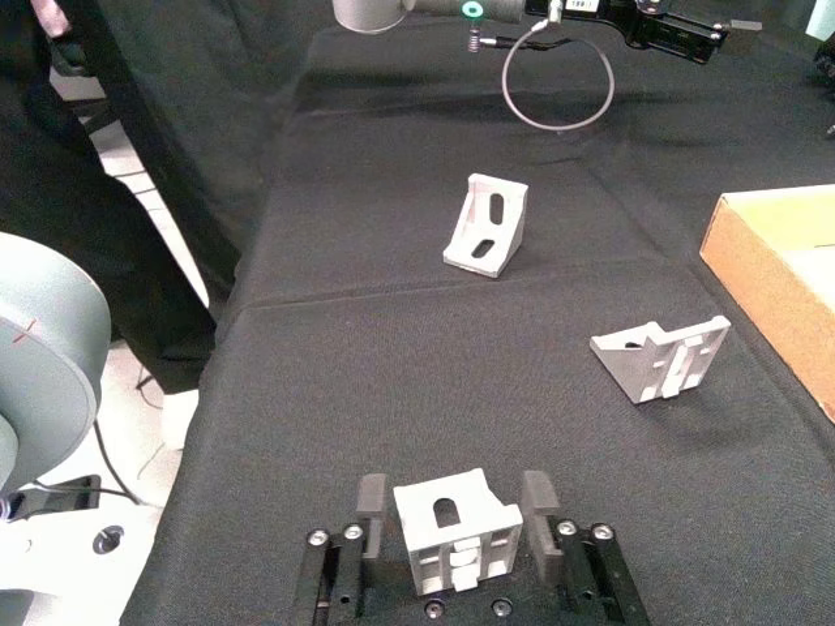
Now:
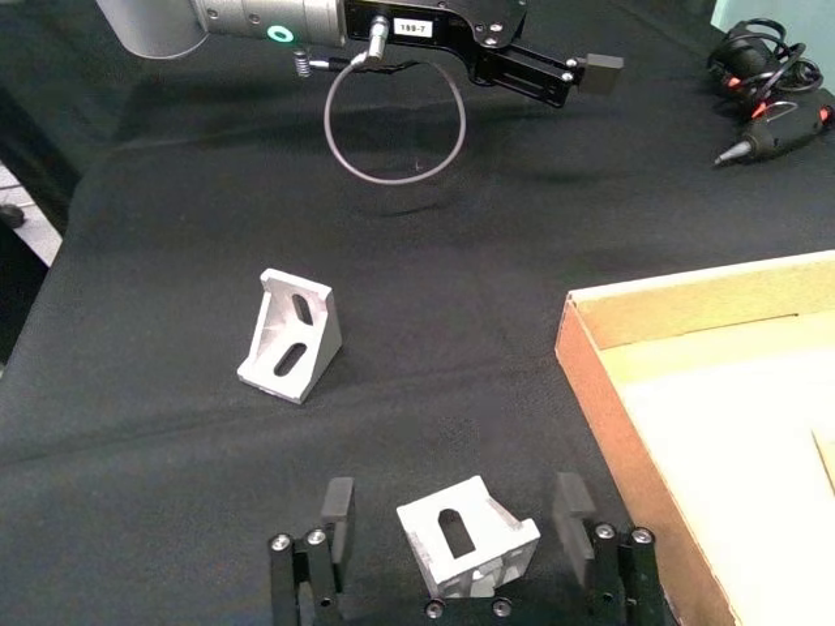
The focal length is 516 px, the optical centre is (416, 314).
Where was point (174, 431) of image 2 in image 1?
[397, 290]
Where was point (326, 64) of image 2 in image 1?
[494, 41]
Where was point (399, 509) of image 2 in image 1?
[595, 338]
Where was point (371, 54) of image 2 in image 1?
[551, 20]
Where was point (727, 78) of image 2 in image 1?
[833, 70]
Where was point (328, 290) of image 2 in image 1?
[525, 188]
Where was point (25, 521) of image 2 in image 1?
[298, 336]
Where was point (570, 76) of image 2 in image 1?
[717, 36]
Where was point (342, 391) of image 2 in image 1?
[527, 272]
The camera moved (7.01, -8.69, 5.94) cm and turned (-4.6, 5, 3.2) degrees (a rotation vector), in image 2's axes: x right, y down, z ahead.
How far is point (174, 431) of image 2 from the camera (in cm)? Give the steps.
Same point in image 1: (397, 290)
Lens distortion: small
With the camera's turn undone = (397, 290) rotated by (4.6, -5, -3.2) degrees = (349, 250)
Disparity in y = 250 - 431 = -181 px
Pixels from centre = 250 - 314 = -64 px
Depth = (focal length · move down - pixels from centre · move ahead) / disparity = (516 · (-8.69) - (-64) · 5.94) / (-181) = (-4484.04 - (-380.16)) / (-181) = -4103.88 / (-181) = 22.7 cm
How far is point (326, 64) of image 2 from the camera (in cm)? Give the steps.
Same point in image 1: (494, 41)
Lens distortion: small
With the camera's turn undone = (494, 41) rotated by (4.6, -5, -3.2) degrees = (434, -15)
Disparity in x = 434 - 326 = 108 px
Pixels from centre = 434 - 416 = 18 px
Depth = (focal length · move right - pixels from centre · move ahead) / disparity = (516 · 7.01 - 18 · 5.94) / 108 = (3617.16 - 106.92) / 108 = 3510.24 / 108 = 32.5 cm
